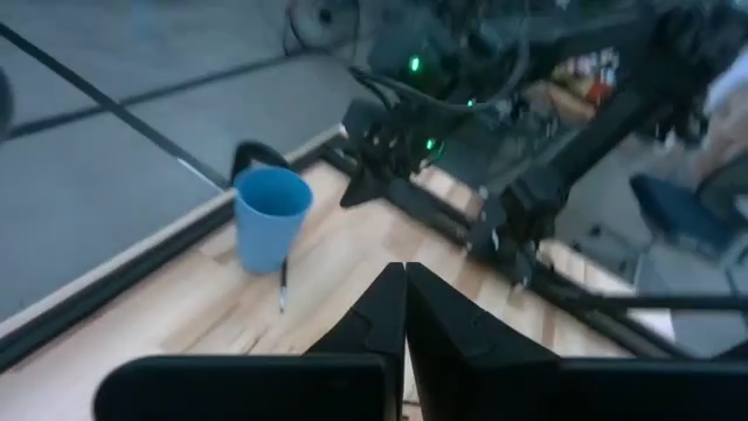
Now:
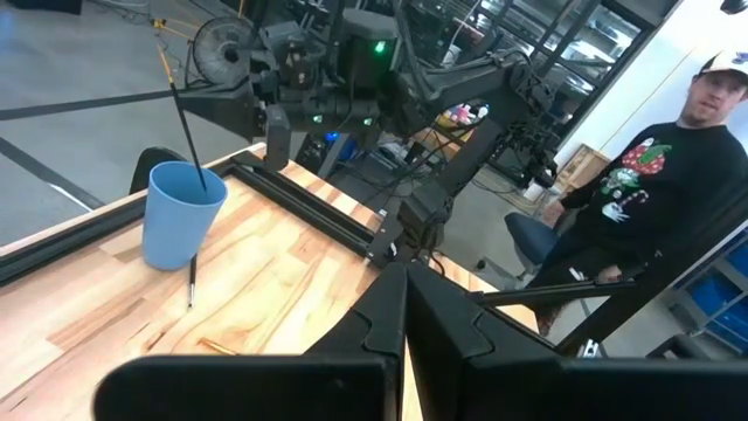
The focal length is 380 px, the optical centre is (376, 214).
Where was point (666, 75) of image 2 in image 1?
out of view
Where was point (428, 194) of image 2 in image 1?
[538, 180]
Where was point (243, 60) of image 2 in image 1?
[337, 23]
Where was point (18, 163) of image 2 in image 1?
[155, 142]
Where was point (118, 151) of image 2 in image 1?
[231, 125]
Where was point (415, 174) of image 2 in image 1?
[520, 132]
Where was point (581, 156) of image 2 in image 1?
[740, 95]
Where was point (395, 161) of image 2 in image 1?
[499, 120]
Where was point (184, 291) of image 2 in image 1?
[276, 295]
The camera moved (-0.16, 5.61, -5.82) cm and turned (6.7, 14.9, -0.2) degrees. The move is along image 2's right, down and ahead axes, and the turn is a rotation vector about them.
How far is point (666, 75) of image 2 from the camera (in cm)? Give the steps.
Match in image 1: out of view, so can't triangulate
Depth by eye ≈ 364.3 cm
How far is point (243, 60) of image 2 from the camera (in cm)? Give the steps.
Match in image 1: (337, 23)
Lens distortion: small
Corrected for the turn = (337, 23) rotated by (-6.7, -14.9, 0.2) degrees = (237, 66)
Parallax in x = 237 - 243 = -6 px, too small to triangulate
Depth by eye ≈ 293.5 cm
